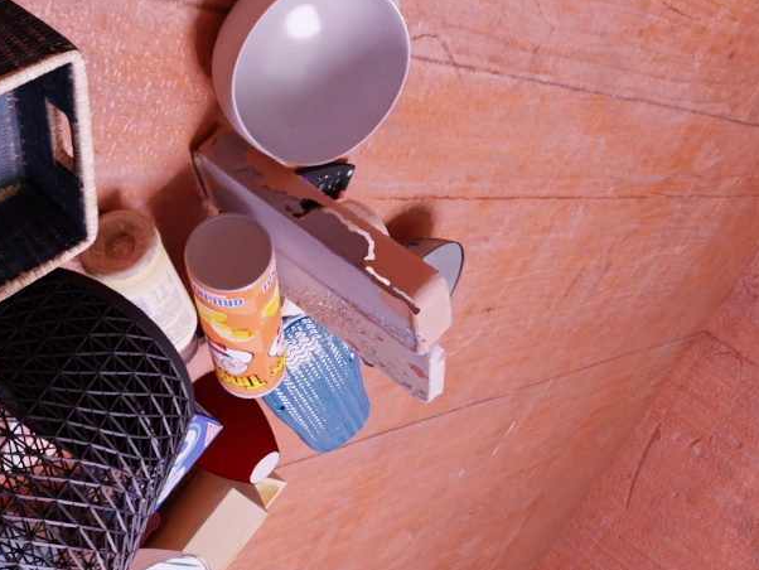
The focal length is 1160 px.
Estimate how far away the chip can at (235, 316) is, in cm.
89.2
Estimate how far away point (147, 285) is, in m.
0.813
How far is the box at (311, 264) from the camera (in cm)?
82.8
